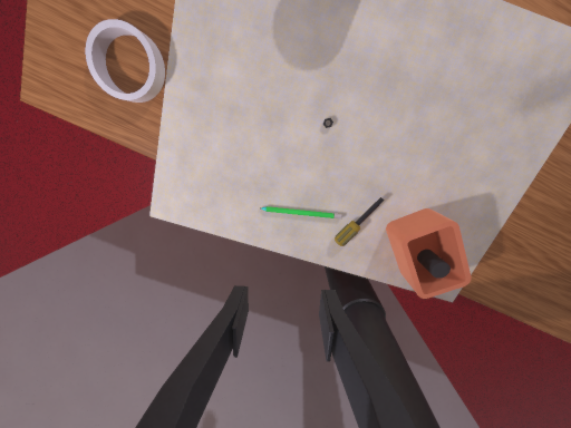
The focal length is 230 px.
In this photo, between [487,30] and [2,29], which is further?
[2,29]

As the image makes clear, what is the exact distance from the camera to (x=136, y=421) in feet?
1.151

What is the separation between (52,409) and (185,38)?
550 mm

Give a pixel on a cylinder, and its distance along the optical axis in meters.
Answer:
(433, 263), 0.365 meters

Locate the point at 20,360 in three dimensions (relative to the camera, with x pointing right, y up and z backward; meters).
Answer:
(-0.408, -0.226, -0.356)

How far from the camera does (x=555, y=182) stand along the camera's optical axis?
1.188 feet

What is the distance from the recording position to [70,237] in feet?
4.143

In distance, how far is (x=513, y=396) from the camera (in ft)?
5.087

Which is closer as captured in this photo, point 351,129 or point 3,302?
point 351,129

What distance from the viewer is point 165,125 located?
1.152ft

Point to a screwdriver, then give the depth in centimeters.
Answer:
(354,225), 37.3 centimeters

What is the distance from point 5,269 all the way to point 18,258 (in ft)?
0.432

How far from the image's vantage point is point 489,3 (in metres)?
0.294

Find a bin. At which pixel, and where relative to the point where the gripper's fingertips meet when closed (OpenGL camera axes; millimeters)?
[433,242], offset (255, 11, -239)

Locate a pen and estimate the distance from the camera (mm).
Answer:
(302, 212), 381 mm

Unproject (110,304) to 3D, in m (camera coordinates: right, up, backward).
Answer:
(-0.374, -0.195, -0.494)

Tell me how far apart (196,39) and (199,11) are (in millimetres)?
32

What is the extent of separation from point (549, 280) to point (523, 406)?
202.4cm

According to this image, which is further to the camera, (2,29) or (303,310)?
(2,29)

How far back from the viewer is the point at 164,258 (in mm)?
690

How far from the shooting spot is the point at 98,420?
13.18 inches
